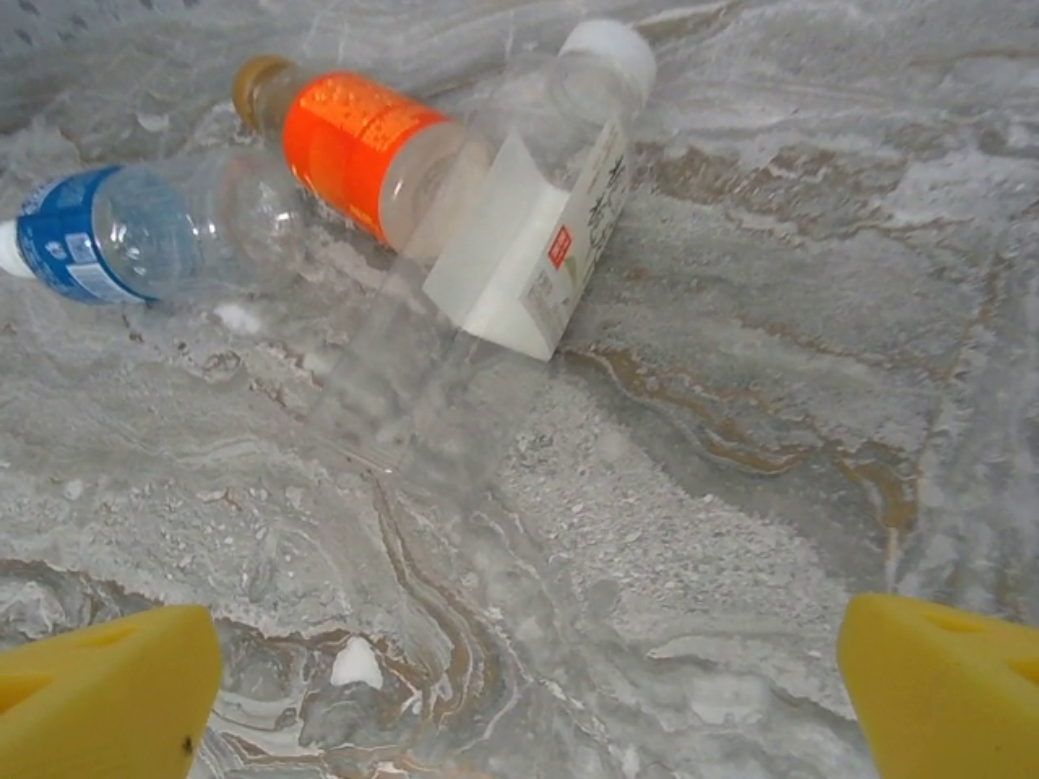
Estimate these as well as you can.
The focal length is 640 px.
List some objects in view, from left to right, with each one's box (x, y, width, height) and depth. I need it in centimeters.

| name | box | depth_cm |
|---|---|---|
| clear plastic bottle | [0, 149, 305, 154] | 26.9 |
| plastic bottle with orange label | [234, 55, 256, 203] | 24.2 |
| clear plastic bottle | [312, 19, 344, 476] | 27.3 |

